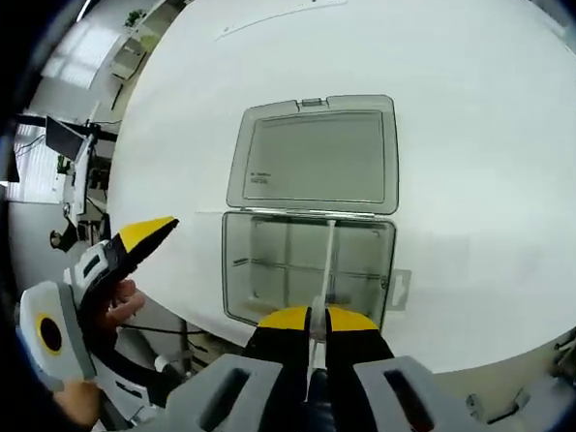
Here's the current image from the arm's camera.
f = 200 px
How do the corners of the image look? The corners are dark, as is common with a wide-angle lens.
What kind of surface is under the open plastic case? It is resting on a plain white tabletop.
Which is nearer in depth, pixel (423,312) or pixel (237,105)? Pixel (423,312)
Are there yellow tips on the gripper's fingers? Yes, the gripper's fingers have yellow tips.
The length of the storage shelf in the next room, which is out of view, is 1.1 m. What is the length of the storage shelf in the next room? The storage shelf in the next room is 1.1 m long.
